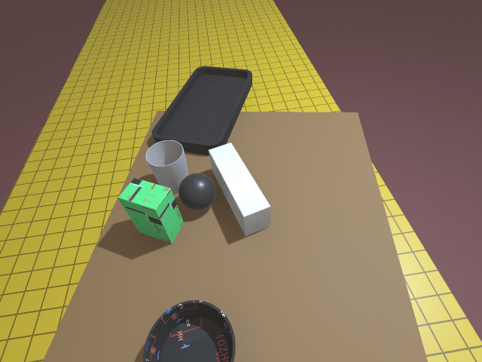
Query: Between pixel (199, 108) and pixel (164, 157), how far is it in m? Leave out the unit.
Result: 0.181
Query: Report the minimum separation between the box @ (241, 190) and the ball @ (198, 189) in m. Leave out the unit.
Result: 0.012
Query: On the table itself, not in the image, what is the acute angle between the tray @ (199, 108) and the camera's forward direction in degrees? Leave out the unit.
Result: 19
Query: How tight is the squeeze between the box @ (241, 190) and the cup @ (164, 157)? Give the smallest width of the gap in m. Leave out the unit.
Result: 0.038
